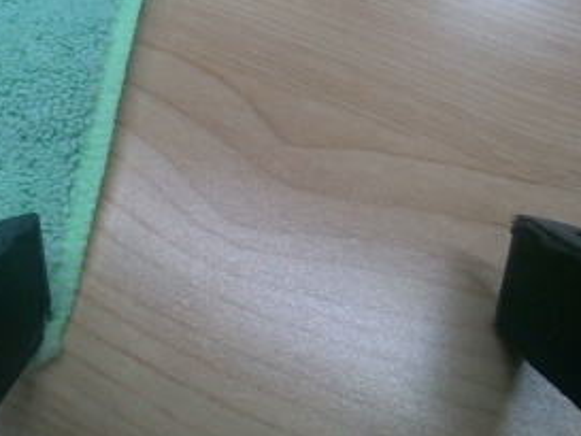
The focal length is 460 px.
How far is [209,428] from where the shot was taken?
8.8 cm

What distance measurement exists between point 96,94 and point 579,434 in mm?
120

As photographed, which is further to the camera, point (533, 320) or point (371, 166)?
point (371, 166)

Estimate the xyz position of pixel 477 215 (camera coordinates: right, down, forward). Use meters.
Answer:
(0.042, -0.001, 0.113)

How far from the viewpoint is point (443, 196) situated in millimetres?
114

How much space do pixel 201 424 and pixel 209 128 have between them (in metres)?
0.067

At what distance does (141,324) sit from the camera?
0.094 meters

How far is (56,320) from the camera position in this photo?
3.61 inches

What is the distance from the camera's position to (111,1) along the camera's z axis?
0.112m

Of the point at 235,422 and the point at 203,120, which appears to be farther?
the point at 203,120

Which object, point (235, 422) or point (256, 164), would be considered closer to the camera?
point (235, 422)

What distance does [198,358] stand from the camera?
3.66 inches

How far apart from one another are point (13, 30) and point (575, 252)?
12.4cm

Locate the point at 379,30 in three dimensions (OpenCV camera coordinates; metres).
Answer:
(0.025, -0.053, 0.132)

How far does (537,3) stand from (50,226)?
0.480 ft

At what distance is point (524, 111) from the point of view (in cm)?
12.6

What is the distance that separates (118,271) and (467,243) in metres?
0.078

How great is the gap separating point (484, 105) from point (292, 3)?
6.0cm

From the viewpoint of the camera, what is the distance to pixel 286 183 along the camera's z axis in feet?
0.361

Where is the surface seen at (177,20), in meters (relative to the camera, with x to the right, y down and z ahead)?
(-0.032, -0.056, 0.126)

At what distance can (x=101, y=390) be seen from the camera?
88 millimetres
